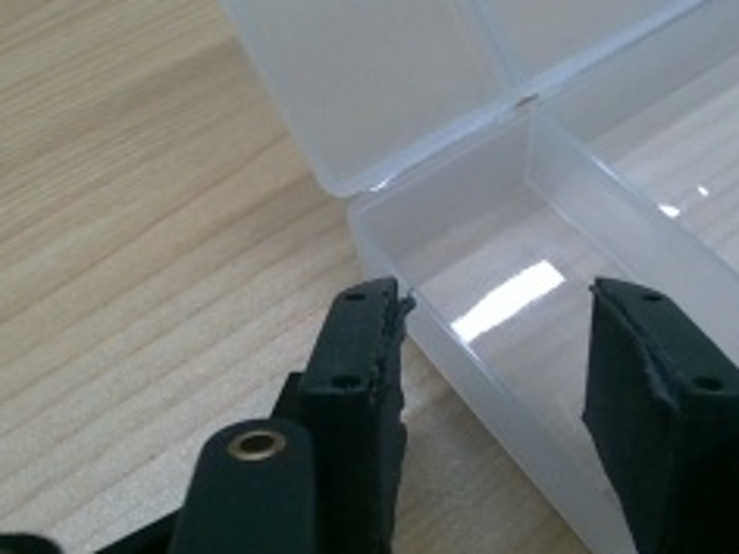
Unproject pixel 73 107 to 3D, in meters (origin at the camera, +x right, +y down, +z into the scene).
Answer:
(-0.070, -0.040, 0.171)

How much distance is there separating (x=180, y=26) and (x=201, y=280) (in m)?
0.082

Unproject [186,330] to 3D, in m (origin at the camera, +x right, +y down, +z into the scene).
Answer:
(-0.034, 0.010, 0.132)

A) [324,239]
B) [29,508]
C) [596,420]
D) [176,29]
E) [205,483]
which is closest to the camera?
[205,483]

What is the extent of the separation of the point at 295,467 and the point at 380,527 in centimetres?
1.7

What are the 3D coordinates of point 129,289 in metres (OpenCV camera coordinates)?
(-0.047, 0.003, 0.139)

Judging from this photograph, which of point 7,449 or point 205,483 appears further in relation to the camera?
point 7,449

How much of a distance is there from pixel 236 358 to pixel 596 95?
98 millimetres

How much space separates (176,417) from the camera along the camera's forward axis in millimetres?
122

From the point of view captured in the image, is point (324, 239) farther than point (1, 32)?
No

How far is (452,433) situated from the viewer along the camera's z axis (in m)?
0.115

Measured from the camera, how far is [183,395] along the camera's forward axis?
125mm

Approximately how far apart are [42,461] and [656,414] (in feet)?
0.333

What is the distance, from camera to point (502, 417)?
11.3cm

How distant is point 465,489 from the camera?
0.109 meters

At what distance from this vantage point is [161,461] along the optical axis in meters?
0.118

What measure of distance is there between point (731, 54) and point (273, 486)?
0.500 ft

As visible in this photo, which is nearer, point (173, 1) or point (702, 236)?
point (702, 236)

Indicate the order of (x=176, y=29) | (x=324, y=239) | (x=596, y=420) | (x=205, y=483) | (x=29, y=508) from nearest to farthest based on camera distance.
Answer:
(x=205, y=483)
(x=596, y=420)
(x=29, y=508)
(x=324, y=239)
(x=176, y=29)

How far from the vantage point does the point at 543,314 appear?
125mm

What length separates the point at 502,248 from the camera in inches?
5.28

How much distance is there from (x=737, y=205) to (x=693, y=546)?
0.086 metres

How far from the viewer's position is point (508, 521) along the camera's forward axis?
10.6 cm
